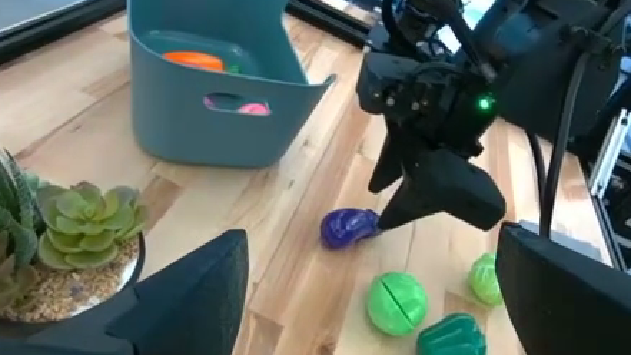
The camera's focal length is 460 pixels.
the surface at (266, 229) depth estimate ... 0.431m
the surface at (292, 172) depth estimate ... 0.501m
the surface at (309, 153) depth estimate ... 0.536m
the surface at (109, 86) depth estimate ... 0.498m
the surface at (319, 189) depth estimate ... 0.498m
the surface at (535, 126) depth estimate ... 0.275m
